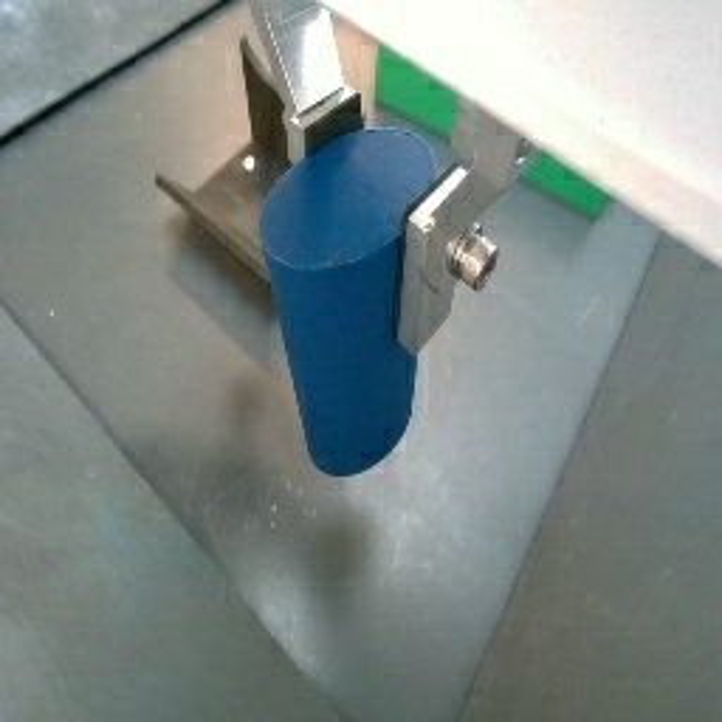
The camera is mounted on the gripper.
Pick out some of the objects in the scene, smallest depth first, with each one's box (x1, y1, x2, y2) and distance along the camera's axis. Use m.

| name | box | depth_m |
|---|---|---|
| metal channel bracket | [155, 0, 364, 282] | 0.133 |
| green block | [375, 45, 609, 217] | 0.417 |

